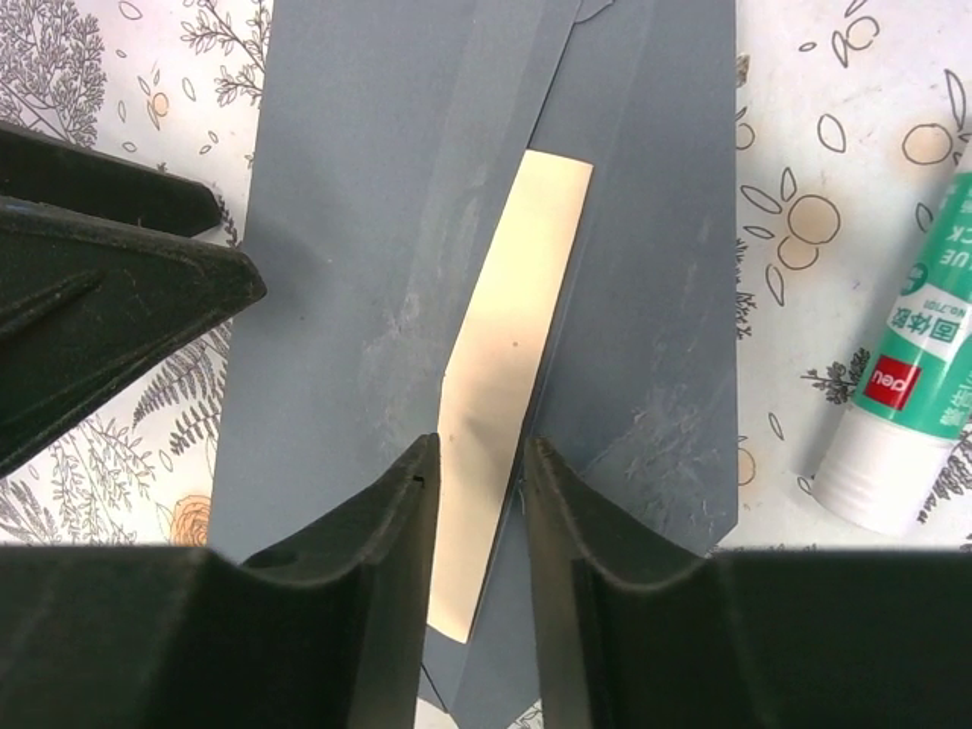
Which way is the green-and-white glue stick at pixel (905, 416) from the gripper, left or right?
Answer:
Right
